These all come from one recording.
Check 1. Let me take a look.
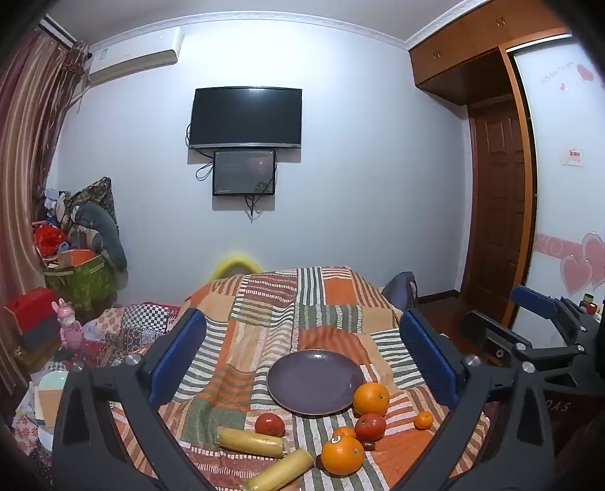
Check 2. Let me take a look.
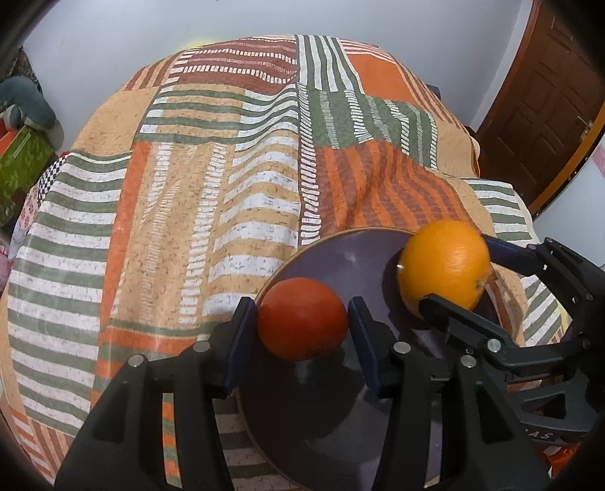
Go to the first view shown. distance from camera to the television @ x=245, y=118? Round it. about 4 feet
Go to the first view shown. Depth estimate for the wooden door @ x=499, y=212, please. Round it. about 5 feet
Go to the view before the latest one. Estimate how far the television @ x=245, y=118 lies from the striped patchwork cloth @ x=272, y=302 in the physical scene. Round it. about 4 feet
